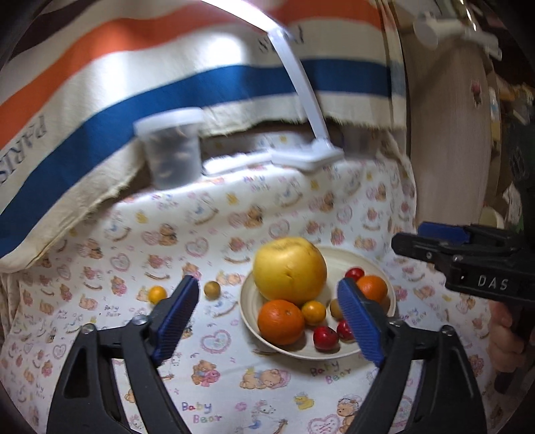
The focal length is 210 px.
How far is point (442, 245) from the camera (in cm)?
10.3
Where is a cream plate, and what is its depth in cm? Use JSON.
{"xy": [338, 259], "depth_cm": 30.7}
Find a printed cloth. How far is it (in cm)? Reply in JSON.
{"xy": [225, 383], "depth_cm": 15.5}
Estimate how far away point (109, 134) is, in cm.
18.8
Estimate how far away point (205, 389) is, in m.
0.146
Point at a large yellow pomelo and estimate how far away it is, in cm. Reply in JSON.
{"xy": [288, 267], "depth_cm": 21.2}
